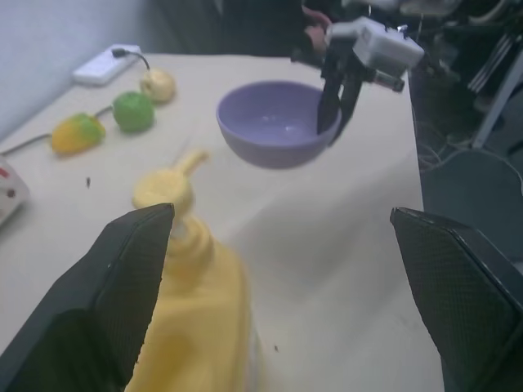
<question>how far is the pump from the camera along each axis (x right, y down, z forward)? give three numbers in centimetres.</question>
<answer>(-4.4, -0.4, 15.2)</answer>
